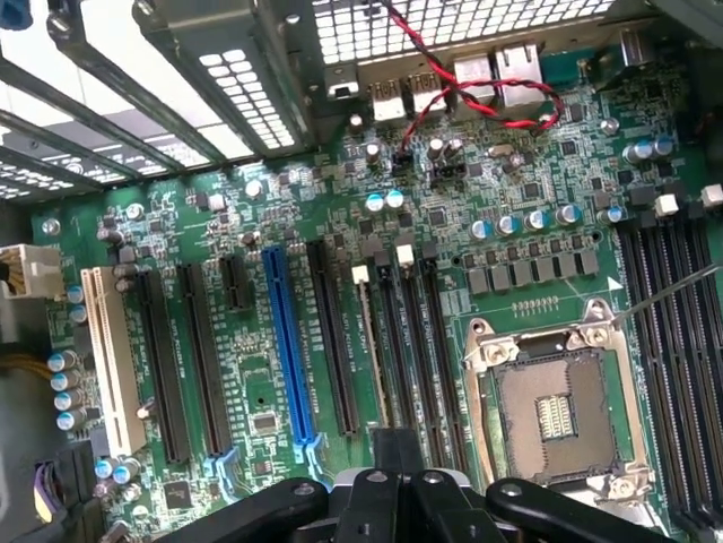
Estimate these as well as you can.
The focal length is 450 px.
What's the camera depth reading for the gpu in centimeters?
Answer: I can't tell, because I don't see any gpu.
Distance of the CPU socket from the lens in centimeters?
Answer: Somewhere near 20.8 centimetres.
